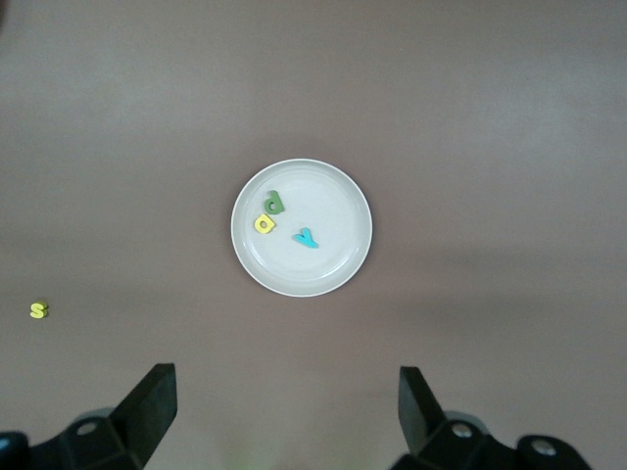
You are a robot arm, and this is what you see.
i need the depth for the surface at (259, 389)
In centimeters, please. Approximately 60.9 centimeters
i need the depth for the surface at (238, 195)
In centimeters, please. Approximately 54.7 centimeters
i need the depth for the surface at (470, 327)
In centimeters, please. Approximately 58.7 centimeters
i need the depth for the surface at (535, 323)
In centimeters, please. Approximately 58.6 centimeters
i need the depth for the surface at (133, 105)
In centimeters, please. Approximately 52.2 centimeters
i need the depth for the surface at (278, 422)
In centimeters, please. Approximately 62.1 centimeters
